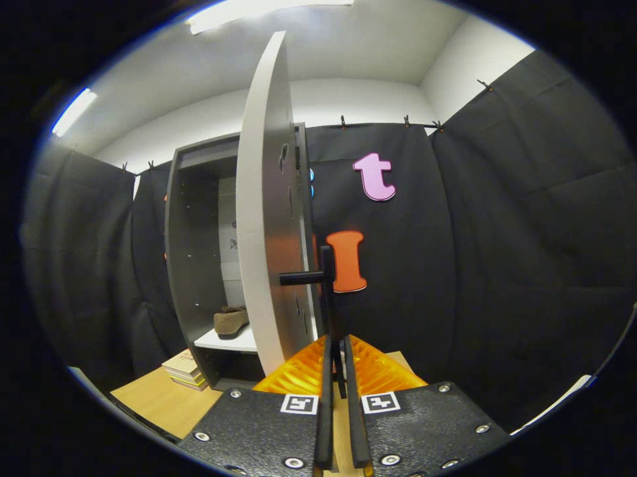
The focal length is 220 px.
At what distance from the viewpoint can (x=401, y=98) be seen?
1246 mm

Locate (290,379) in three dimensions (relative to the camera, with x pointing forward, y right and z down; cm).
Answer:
(8.3, -1.5, 7.7)

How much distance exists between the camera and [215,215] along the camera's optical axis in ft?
2.410

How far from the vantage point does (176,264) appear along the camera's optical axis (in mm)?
483

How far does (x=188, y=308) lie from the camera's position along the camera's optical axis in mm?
494

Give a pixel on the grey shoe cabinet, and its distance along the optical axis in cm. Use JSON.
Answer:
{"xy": [190, 265], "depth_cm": 54.5}

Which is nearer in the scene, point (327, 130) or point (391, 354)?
point (391, 354)

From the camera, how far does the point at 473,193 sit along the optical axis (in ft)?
2.568

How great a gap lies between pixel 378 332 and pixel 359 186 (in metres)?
0.766

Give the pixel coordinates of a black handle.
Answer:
(325, 285)

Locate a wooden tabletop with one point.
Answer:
(168, 401)

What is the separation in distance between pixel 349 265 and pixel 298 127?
65.0cm

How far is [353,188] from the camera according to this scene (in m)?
0.946

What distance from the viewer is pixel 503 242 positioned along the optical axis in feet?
2.104

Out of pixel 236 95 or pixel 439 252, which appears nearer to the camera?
pixel 439 252

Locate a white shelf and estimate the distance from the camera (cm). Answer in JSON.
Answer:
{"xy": [228, 342], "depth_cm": 47.3}

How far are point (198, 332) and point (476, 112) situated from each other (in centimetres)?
145.2

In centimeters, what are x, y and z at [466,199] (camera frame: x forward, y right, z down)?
(82.7, 67.8, -22.0)

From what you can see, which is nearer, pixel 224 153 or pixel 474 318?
pixel 224 153

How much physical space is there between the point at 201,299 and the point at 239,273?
0.190m

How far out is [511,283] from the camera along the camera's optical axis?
59.2cm
